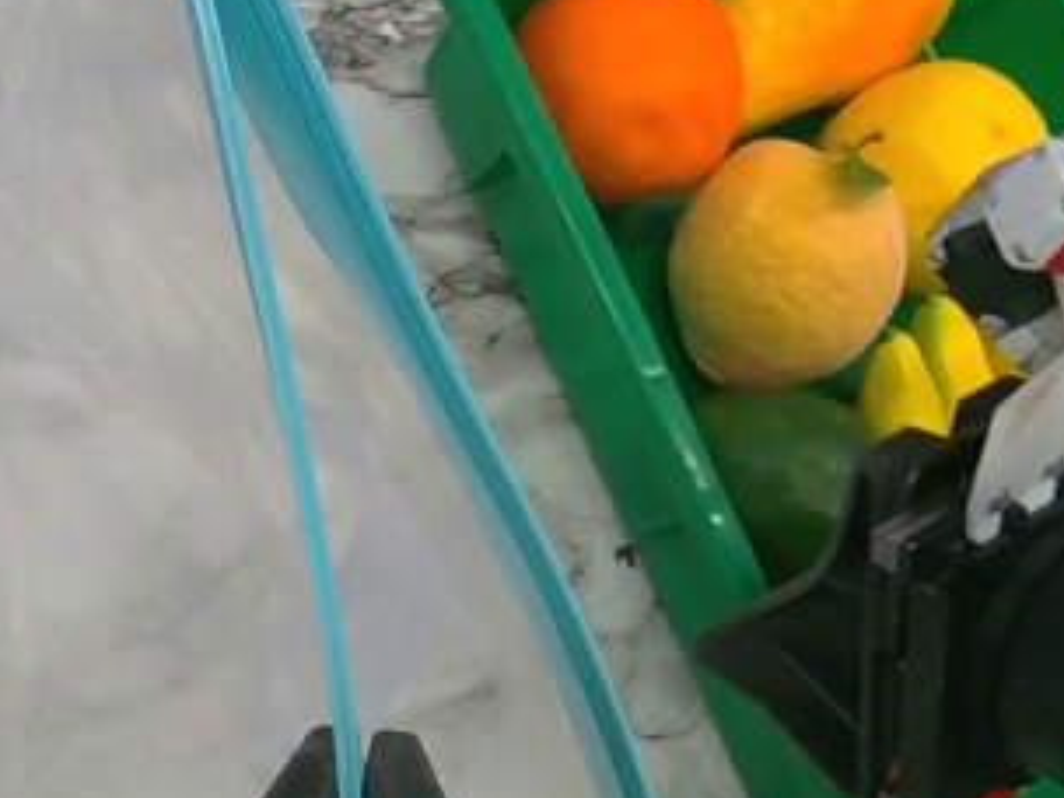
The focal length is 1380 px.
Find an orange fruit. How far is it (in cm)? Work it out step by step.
Position in the image: (631, 50)
Edge pixels: (552, 117), (736, 40)
Size in the image = sqrt((736 - 552)**2 + (117 - 40)**2) = 199 px
Physical size ~ 6.4 cm
Depth = focal length * physical size / size in the image = 1380 * 6.4 / 199 = 44.4 cm
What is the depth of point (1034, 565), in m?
0.30
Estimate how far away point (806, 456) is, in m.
0.42
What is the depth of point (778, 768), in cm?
43.2
